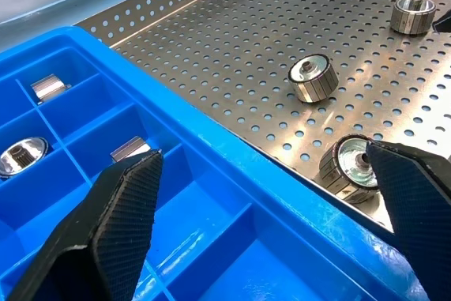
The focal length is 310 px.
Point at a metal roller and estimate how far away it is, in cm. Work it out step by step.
Position in the image: (312, 76)
Endpoints: (303, 58), (323, 99)
Size in the image = sqrt((323 - 303)^2 + (99 - 58)^2) = 46 px
Actual size: about 3.9 cm
Distance = focal length * actual size / size in the image = 310 * 3.9 / 46 = 26.3 cm
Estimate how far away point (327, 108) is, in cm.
25.4
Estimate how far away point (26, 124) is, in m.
0.21
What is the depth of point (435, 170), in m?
0.07
